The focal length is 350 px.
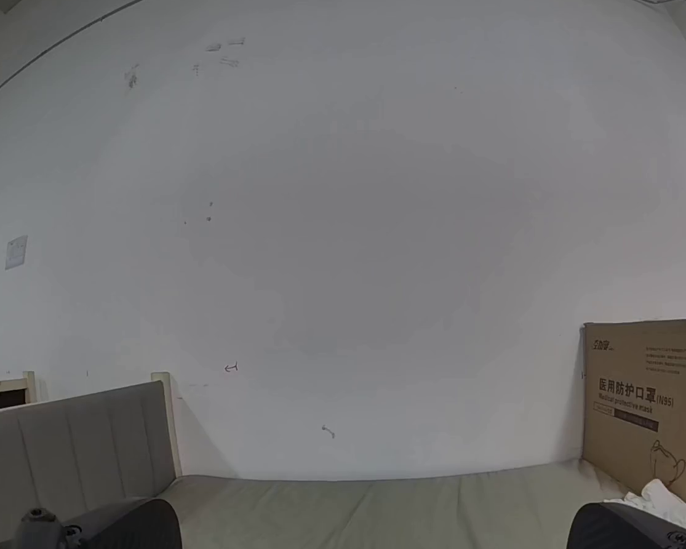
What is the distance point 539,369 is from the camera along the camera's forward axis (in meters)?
1.045

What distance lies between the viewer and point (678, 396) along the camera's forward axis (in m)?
0.539

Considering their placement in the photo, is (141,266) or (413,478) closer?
(413,478)

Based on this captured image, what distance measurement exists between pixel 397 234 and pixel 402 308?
254mm

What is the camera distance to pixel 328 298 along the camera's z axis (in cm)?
116.3

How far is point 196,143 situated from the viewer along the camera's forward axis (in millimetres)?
1335

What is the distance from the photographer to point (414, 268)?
115.2cm

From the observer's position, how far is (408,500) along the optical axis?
2.739 ft

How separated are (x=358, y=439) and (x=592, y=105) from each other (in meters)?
1.711

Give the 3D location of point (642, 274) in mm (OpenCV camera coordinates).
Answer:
(1182, -58, 1056)

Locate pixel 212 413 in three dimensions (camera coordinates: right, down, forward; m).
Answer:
(-0.478, 0.477, 1.131)

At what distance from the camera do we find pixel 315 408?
3.609 ft

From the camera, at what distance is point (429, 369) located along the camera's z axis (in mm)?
1086

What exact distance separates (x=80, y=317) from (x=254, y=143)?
3.395 feet

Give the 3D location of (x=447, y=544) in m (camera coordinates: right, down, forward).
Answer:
(0.220, 0.579, 0.576)

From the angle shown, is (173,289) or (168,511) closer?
(168,511)

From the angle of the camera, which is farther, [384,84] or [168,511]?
[384,84]

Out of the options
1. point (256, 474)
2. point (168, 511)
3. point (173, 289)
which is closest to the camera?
point (168, 511)

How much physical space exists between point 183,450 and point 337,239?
0.962 m

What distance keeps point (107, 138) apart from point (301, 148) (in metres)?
1.028

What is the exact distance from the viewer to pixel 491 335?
108.5cm

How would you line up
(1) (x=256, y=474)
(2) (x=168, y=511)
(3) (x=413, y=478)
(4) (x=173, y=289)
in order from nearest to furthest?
(2) (x=168, y=511)
(3) (x=413, y=478)
(1) (x=256, y=474)
(4) (x=173, y=289)

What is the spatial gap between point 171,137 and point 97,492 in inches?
52.90
